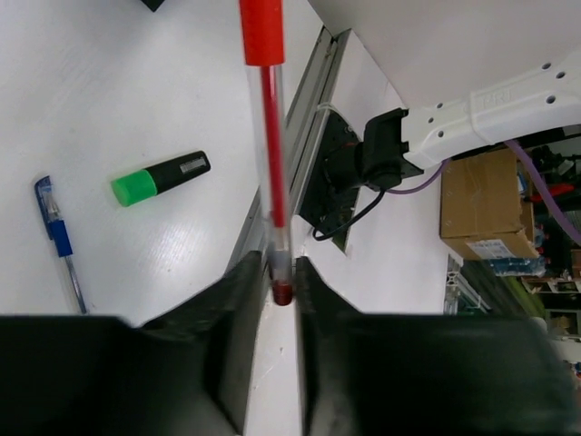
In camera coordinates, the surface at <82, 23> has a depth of 0.320 meters.
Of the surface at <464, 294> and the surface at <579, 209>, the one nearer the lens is the surface at <464, 294>.
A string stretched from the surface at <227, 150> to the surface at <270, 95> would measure 0.343 meters.
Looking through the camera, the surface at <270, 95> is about 0.090 meters away.
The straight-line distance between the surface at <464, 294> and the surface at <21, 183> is 0.879 meters.
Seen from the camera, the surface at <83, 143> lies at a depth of 0.309 meters.
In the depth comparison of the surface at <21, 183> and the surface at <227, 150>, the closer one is the surface at <21, 183>.
